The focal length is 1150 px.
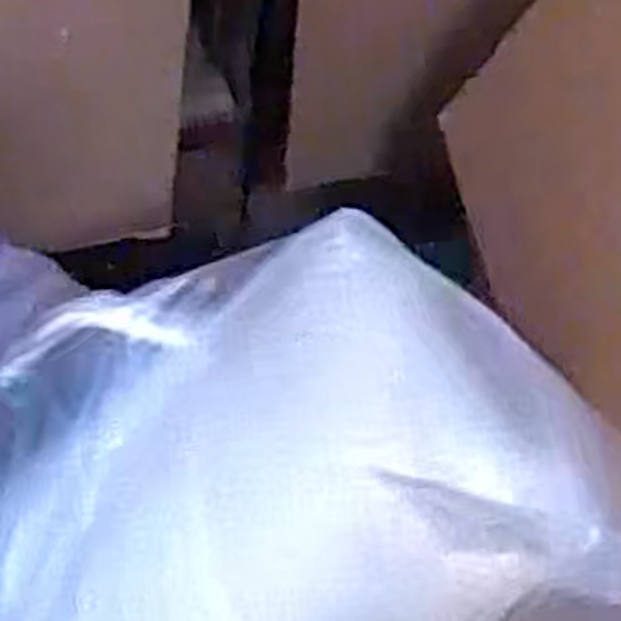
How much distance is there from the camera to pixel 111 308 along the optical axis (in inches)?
14.37

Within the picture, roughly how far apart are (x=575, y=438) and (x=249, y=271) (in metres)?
0.116

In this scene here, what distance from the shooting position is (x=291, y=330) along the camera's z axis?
1.162ft

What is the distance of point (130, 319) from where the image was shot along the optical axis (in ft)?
1.191

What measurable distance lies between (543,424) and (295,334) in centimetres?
8.4

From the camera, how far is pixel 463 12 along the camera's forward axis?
66.5 cm

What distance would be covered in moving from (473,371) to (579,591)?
0.072m

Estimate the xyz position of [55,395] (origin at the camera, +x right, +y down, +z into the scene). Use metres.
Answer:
(-0.080, 0.027, 0.353)

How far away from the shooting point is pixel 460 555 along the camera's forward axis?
34.4 centimetres

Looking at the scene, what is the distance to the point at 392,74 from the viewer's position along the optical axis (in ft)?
2.299

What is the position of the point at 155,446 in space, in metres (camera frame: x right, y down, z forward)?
(-0.047, 0.042, 0.349)

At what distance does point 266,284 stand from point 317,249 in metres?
0.020

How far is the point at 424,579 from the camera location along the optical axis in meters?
0.345

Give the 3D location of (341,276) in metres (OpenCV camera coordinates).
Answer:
(0.009, -0.010, 0.359)

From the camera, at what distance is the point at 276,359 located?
1.156ft

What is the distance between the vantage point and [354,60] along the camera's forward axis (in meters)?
0.699
